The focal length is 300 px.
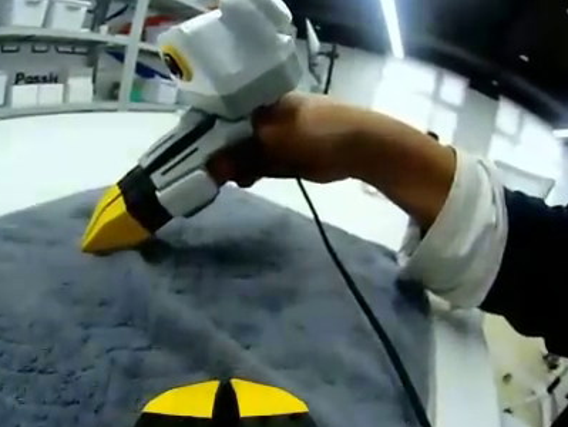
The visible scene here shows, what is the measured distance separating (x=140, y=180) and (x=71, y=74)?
289.1 cm

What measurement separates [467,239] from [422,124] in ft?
19.207

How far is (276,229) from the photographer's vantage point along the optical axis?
291 millimetres

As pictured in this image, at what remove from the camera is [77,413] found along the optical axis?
0.244 feet

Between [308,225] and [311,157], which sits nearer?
[311,157]

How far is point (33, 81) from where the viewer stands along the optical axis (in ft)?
5.820

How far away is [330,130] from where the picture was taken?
0.192 meters

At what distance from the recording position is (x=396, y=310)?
0.709 ft

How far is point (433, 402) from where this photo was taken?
0.453 feet

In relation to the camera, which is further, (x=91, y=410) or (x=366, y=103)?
(x=366, y=103)

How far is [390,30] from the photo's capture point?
3.821 meters

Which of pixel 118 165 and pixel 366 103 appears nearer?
pixel 118 165

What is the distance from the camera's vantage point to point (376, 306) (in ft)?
0.699

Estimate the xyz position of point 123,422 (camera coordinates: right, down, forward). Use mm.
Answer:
(-57, 78, 81)

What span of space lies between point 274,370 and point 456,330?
0.604ft

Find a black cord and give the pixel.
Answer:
(383, 336)

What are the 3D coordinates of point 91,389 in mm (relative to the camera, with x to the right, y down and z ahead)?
(-74, 70, 87)

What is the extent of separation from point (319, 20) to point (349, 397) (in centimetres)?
585.6
